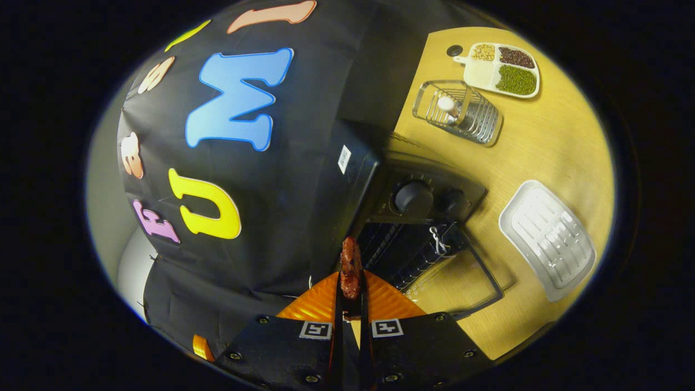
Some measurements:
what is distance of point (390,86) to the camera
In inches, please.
Depth: 13.2 inches.
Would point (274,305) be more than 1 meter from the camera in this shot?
Nope
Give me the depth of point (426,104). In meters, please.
Around 0.306 meters.
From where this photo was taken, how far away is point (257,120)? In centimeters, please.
35.1 centimeters from the camera.
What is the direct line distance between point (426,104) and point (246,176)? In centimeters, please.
They're about 48.9 centimeters apart.
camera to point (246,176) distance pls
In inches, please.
It's about 16.5 inches away.
